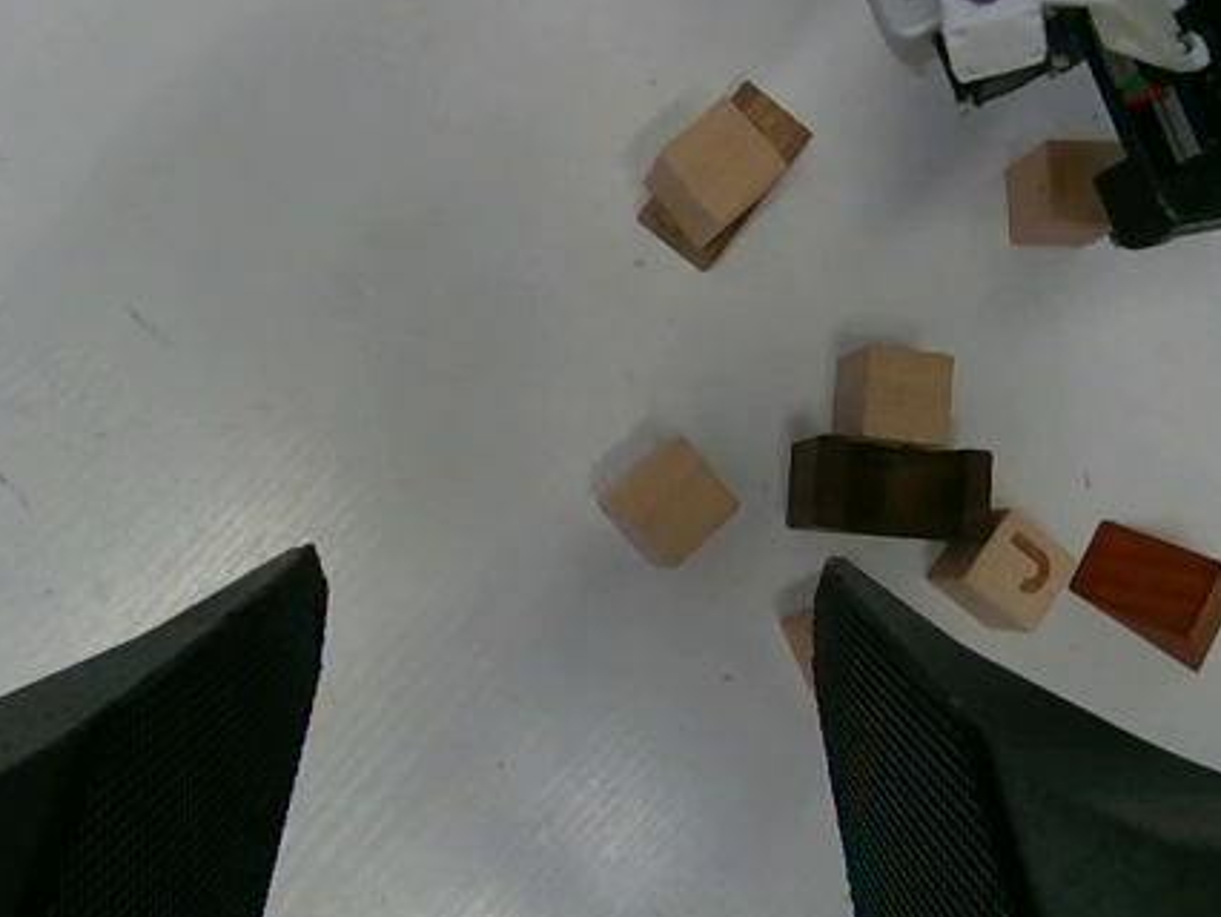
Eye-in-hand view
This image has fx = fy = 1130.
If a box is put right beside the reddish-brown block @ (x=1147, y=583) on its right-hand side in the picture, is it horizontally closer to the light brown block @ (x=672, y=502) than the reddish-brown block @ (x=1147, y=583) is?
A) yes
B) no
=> B
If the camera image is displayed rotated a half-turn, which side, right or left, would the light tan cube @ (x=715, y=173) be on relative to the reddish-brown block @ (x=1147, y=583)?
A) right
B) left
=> A
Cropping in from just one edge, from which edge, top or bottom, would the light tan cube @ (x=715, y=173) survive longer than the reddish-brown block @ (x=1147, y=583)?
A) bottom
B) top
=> A
